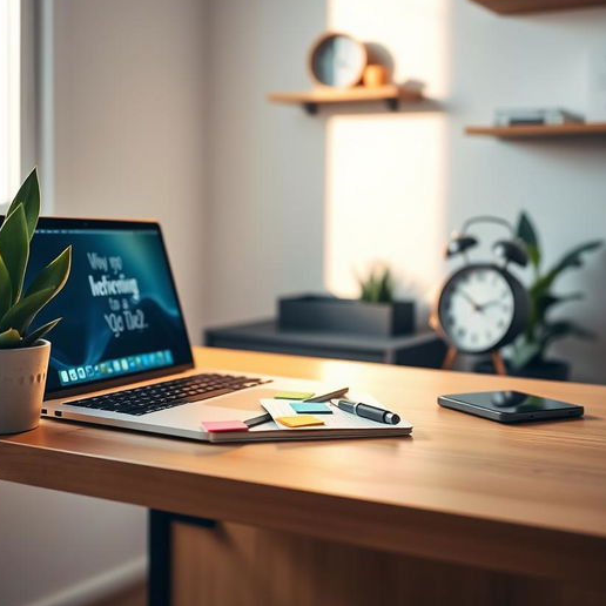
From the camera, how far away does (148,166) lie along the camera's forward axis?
291cm

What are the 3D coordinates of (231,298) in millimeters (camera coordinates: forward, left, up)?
(3222, 242, 14)

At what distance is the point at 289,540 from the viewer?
5.31 ft

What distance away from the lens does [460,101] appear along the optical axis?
2834 millimetres

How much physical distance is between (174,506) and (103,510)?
6.05ft

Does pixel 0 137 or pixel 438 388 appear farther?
pixel 0 137

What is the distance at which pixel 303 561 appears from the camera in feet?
5.27

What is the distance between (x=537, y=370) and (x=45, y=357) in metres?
1.60

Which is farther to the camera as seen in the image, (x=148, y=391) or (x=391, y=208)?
(x=391, y=208)

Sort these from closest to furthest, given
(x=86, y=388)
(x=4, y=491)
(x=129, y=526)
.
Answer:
(x=86, y=388)
(x=4, y=491)
(x=129, y=526)

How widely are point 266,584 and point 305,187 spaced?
5.54ft

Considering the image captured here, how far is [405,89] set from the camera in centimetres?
279

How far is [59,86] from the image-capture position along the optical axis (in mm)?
2502

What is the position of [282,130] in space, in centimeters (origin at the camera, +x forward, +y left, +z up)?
(311, 7, 57)

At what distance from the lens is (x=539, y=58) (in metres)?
2.71

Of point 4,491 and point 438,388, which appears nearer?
point 438,388

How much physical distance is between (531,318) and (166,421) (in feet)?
5.25

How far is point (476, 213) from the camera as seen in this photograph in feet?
9.29

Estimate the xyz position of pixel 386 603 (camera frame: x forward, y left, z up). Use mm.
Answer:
(1534, -135, -482)

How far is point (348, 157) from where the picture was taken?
301 centimetres

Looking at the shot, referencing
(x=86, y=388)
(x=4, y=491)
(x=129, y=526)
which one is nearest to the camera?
(x=86, y=388)

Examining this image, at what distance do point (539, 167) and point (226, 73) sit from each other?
1.11 meters

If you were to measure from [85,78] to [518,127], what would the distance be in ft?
3.93
